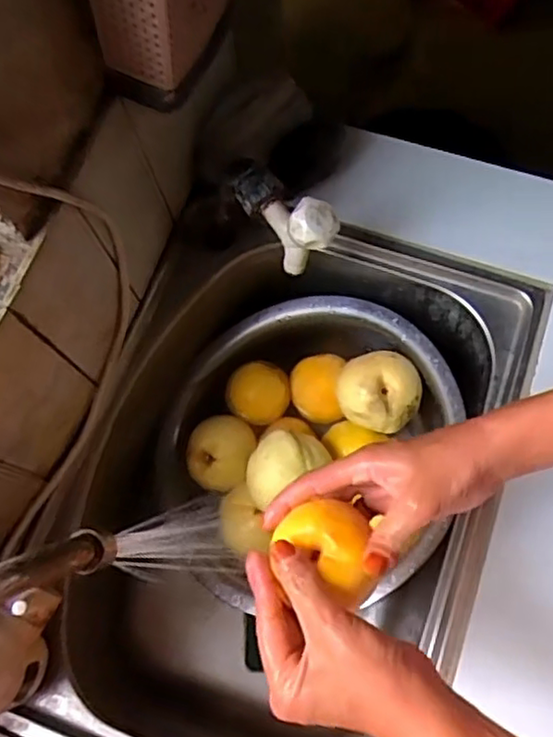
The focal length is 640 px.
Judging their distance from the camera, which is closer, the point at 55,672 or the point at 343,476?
the point at 343,476

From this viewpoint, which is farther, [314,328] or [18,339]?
[314,328]

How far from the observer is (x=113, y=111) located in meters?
0.512

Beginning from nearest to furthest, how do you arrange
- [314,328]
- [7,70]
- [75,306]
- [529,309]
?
1. [7,70]
2. [75,306]
3. [529,309]
4. [314,328]

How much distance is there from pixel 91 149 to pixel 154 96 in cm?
6.5

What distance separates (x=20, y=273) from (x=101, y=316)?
13.7 cm

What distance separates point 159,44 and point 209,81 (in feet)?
0.560

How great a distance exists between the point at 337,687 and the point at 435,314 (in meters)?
0.452

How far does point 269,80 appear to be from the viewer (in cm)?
68.3

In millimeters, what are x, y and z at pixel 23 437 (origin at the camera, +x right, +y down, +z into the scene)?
(-205, 56, 536)

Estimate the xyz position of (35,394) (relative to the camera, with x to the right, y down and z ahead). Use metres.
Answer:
(-0.194, 0.021, 0.530)

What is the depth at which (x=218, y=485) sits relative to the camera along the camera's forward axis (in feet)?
2.381

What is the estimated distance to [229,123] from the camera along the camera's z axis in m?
0.679

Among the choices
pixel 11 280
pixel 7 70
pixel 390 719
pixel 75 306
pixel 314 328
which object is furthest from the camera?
pixel 314 328

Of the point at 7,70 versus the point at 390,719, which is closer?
the point at 390,719

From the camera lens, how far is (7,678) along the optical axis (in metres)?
0.477

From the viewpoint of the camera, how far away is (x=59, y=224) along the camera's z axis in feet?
1.603

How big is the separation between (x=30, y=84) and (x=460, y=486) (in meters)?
0.379

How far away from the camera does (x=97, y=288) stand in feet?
1.898

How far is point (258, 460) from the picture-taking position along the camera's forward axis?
25.89 inches

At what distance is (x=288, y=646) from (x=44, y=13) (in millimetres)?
426

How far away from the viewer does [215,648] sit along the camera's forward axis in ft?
2.441

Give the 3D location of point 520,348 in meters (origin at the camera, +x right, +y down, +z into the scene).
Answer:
(0.249, -0.021, 0.646)
